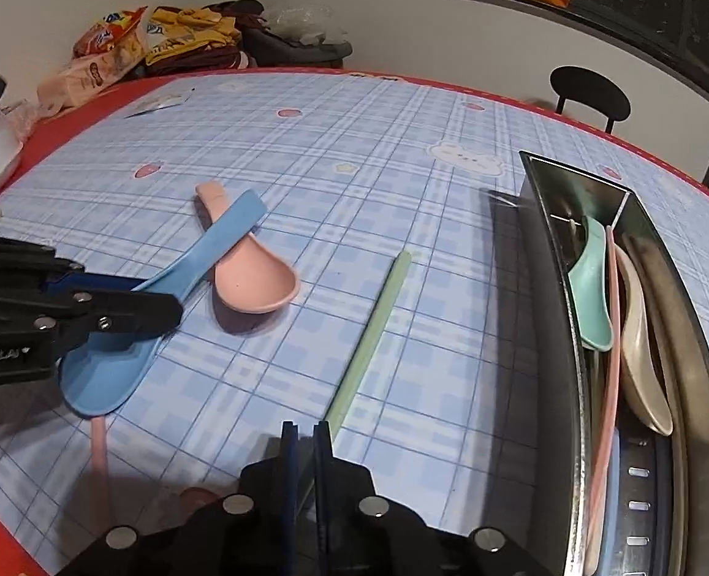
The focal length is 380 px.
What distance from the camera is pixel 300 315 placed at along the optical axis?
0.575ft

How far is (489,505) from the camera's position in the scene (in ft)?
0.380

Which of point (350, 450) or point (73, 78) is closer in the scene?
point (350, 450)

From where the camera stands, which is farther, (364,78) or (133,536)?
(364,78)

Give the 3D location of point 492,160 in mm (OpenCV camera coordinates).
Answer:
(124, -115, 307)

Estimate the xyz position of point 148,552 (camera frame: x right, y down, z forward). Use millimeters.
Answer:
(-41, 54, 54)

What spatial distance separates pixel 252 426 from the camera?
135mm

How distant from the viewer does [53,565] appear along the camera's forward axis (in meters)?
0.080

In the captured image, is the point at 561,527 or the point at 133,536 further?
the point at 561,527

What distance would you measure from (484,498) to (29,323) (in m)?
0.167

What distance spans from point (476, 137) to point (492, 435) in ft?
0.982

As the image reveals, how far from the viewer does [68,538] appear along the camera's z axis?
0.090 metres

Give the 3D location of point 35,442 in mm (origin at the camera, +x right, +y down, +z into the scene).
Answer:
(-146, 67, 116)

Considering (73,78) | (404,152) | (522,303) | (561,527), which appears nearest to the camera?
(561,527)

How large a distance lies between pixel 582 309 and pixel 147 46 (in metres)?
0.988

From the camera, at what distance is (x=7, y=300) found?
83 mm

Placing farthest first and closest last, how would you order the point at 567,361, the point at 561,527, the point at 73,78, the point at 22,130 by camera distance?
the point at 73,78 → the point at 22,130 → the point at 567,361 → the point at 561,527

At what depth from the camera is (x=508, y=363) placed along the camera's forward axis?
0.160 metres

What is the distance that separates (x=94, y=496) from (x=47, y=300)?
80 millimetres

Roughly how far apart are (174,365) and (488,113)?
434 millimetres

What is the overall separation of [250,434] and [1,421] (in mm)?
140

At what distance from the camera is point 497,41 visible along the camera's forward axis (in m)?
0.941

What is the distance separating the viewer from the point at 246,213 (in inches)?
7.45
